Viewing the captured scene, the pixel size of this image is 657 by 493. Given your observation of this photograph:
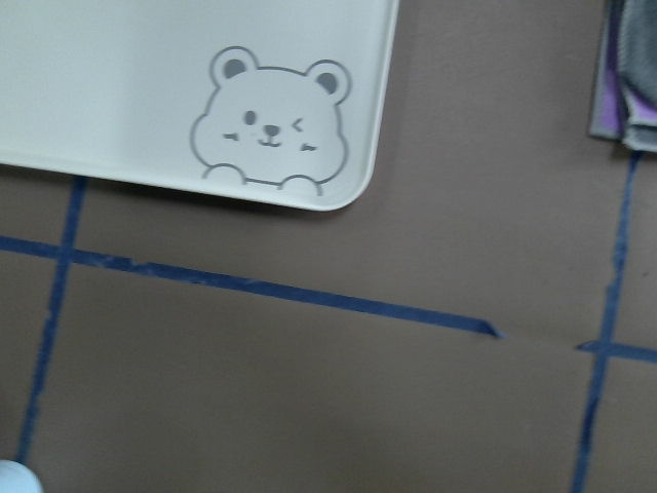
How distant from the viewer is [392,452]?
0.34 m

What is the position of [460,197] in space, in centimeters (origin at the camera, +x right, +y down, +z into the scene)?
(9.6, -3.5, 35.0)

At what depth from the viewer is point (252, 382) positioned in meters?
0.34

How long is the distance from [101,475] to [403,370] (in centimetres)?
23.0

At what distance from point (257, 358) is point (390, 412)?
0.343ft

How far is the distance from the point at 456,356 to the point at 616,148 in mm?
195

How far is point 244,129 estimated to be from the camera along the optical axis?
34.4 cm

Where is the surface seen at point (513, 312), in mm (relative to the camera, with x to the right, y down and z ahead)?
(136, 50, 350)

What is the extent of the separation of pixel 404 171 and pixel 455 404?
175mm

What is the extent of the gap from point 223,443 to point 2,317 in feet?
0.60

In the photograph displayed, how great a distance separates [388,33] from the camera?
0.35 meters

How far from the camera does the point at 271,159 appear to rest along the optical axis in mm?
343

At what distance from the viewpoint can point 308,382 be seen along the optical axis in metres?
0.34

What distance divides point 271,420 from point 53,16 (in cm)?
33.3

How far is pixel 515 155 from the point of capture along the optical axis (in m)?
0.35

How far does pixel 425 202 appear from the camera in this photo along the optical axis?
1.146 ft

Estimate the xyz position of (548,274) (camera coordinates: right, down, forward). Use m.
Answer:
(0.162, 0.022, 0.351)

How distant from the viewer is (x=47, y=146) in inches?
13.36
